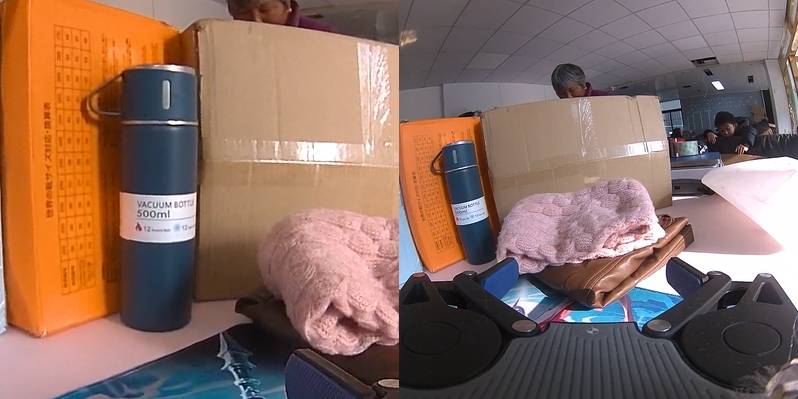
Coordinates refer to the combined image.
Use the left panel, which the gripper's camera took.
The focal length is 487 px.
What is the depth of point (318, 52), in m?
0.453
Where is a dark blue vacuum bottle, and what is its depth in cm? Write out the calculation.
Location: (159, 204)
Opposite edges: (159, 65), (159, 331)
Span in the image = 331 − 65 = 266 px
Actual span ≈ 22.1 cm
Depth = focal length × actual span / span in the image = 487 × 22.1 / 266 = 40.5 cm
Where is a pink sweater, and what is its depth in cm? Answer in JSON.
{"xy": [394, 277], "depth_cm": 31.7}
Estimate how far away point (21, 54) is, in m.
0.356
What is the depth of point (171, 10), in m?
4.942
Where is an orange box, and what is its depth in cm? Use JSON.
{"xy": [62, 152], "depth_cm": 39.0}
